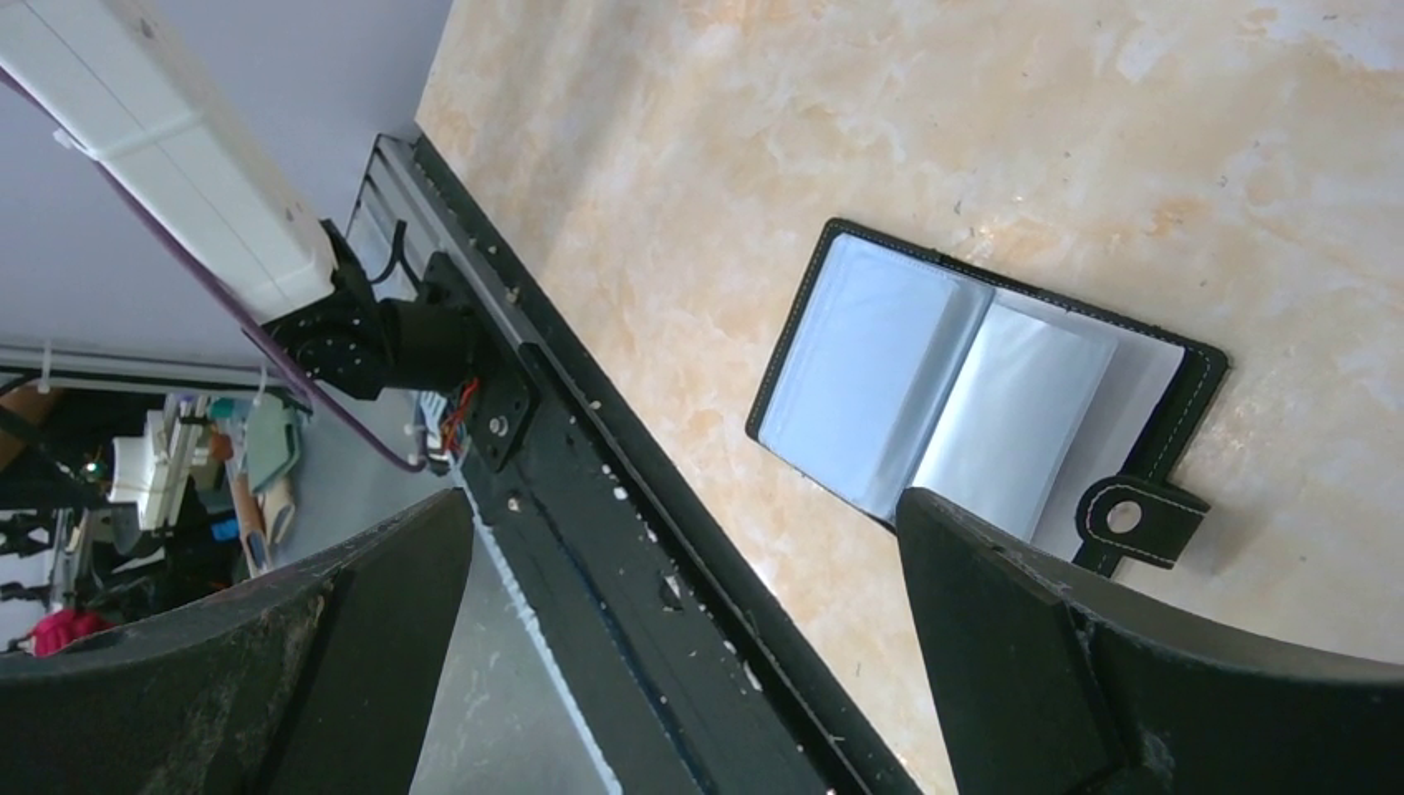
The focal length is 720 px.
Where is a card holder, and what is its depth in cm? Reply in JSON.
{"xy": [1040, 414], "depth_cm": 23.0}
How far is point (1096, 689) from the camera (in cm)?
7.6
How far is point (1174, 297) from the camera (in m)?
0.218
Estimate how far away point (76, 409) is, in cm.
119.9
